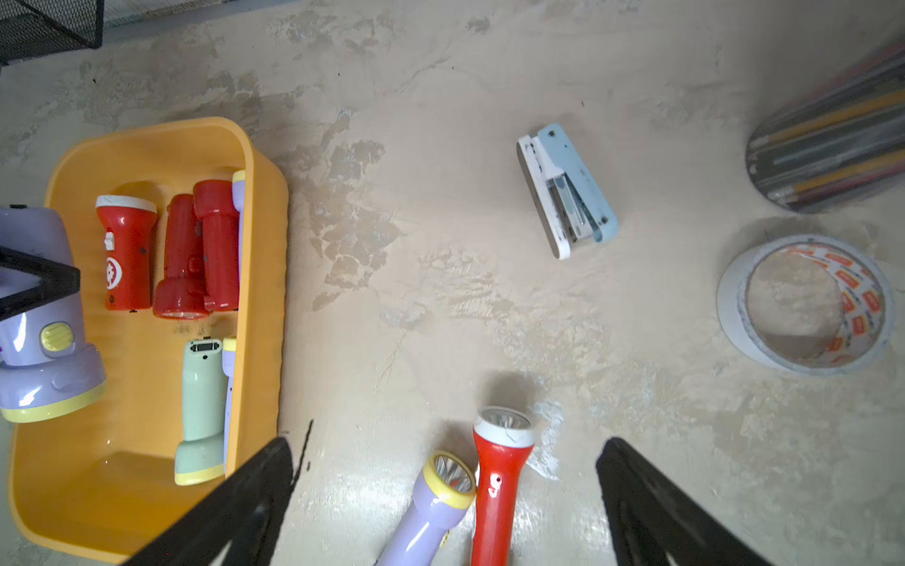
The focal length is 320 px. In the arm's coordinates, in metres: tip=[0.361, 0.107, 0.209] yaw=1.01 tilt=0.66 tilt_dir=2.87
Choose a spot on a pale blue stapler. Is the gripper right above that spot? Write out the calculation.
Pale blue stapler: pixel (576, 213)
Spot straight below the gripper: (495, 380)
Gap right in the image ≈ 0.070 m
Gap up in the image ≈ 0.129 m
Image right, in the arm's axes = (cos(yaw), sin(yaw)) = (cos(1.01), sin(1.01)) = (0.532, 0.847)
Image up, in the arm's axes = (-sin(yaw), cos(yaw)) = (-0.847, 0.532)
Move = gap right · image right + gap up · image up = 0.070 · (0.532, 0.847) + 0.129 · (-0.847, 0.532) = (-0.072, 0.128) m
Goal = tip + move = (0.361, 0.107) + (-0.072, 0.128) = (0.289, 0.235) m
Length of the move = √((-0.072)² + 0.128²) = 0.147 m
Lined up (within 0.02 m)? 0.147 ≥ 0.02, so no
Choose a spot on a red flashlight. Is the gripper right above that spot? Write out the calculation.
Red flashlight: pixel (127, 215)
Spot straight below the gripper: (495, 380)
Gap right in the image ≈ -0.387 m
Gap up in the image ≈ 0.151 m
Image right, in the arm's axes = (cos(yaw), sin(yaw)) = (cos(1.01), sin(1.01)) = (0.532, 0.847)
Image up, in the arm's axes = (-sin(yaw), cos(yaw)) = (-0.847, 0.532)
Move = gap right · image right + gap up · image up = -0.387 · (0.532, 0.847) + 0.151 · (-0.847, 0.532) = (-0.334, -0.247) m
Goal = tip + move = (0.361, 0.107) + (-0.334, -0.247) = (0.027, -0.140) m
Length of the move = √((-0.334)² + (-0.247)²) = 0.415 m
Lined up (within 0.02 m)? 0.415 ≥ 0.02, so no
